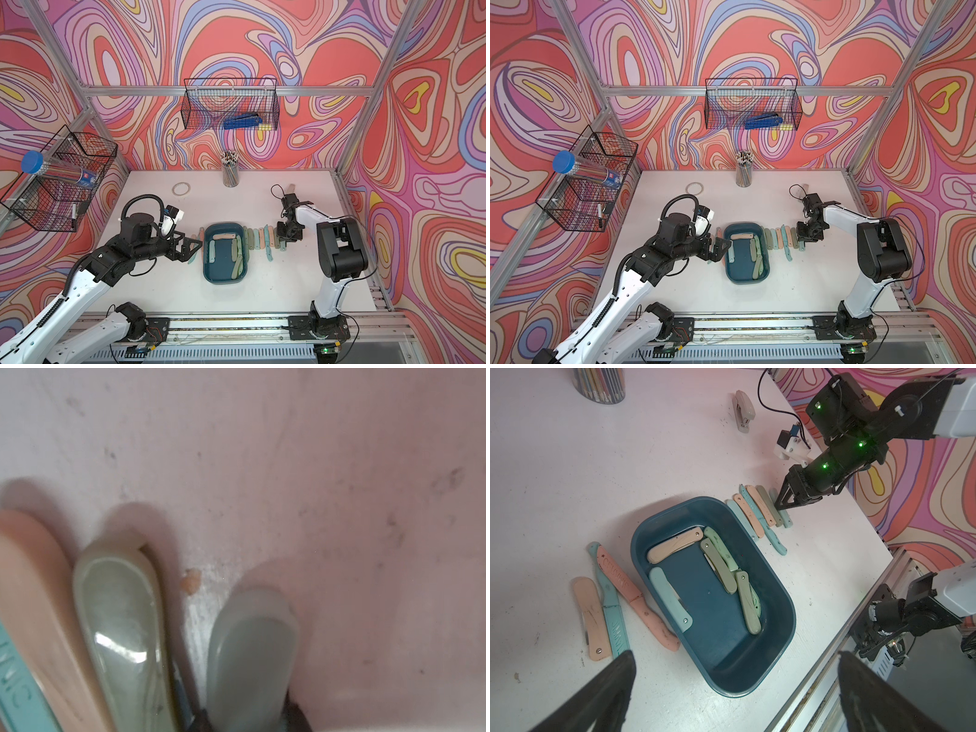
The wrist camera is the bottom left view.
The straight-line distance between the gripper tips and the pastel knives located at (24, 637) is 7.1 cm.
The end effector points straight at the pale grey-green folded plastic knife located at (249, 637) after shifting 0.2 cm to the left and 3.6 cm up.
